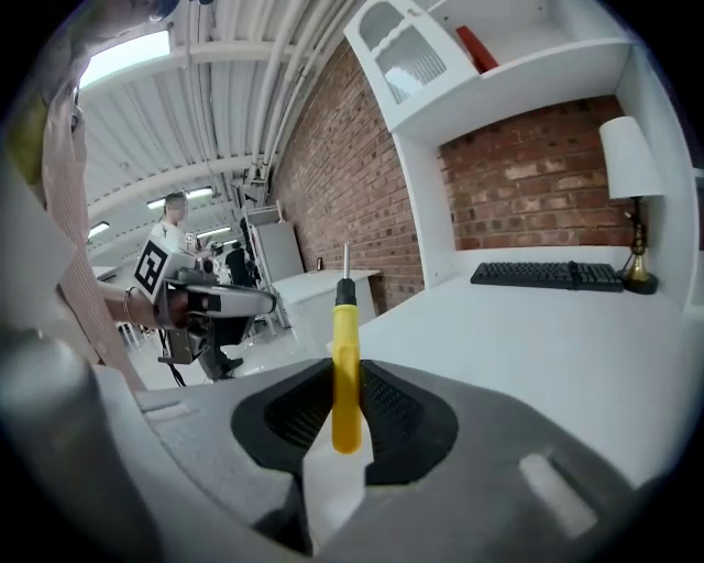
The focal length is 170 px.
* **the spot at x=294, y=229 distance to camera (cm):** 247.9
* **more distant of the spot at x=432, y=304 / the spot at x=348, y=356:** spot at x=432, y=304
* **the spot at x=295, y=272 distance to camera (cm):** 234.6
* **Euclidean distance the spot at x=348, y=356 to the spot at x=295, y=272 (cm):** 237.3
